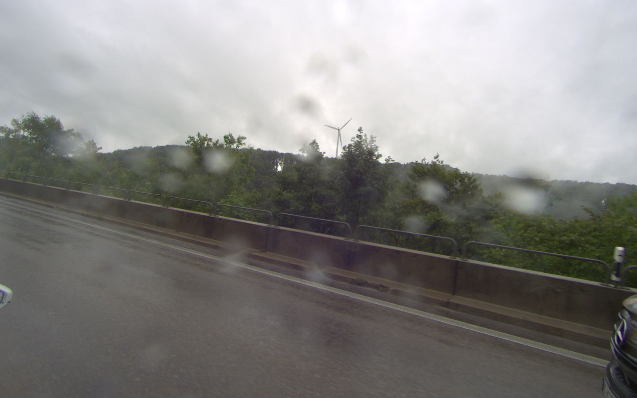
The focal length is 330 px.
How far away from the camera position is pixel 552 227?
1080cm

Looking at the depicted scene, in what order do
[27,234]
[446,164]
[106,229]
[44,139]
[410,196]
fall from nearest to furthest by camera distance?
[27,234] < [106,229] < [446,164] < [410,196] < [44,139]

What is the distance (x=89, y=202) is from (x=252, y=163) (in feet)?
50.5

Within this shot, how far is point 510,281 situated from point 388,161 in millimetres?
7767

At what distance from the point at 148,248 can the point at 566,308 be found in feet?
29.5

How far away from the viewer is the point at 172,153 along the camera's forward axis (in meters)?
22.8

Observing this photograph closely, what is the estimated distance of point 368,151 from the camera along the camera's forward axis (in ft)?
46.5

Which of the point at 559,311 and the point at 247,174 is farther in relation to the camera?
the point at 247,174

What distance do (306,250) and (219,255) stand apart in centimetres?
222

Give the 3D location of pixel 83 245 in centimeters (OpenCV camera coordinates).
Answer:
(-526, 81, 728)

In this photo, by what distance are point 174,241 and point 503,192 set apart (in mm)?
13511

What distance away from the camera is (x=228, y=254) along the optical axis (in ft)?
28.4

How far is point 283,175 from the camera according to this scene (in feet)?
52.4

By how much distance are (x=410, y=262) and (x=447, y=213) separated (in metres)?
9.43

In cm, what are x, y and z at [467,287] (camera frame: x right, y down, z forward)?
(297, 154, 658)

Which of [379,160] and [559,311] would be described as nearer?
[559,311]

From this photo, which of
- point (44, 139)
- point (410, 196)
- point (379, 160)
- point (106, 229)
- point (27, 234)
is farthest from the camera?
point (44, 139)

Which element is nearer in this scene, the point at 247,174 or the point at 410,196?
the point at 410,196

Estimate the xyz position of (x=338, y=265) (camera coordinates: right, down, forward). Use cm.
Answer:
(46, 136, 800)

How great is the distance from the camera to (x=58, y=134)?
89.3ft

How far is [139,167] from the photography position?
80.3ft

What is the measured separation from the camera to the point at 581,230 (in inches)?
411

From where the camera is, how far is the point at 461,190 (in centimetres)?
1570
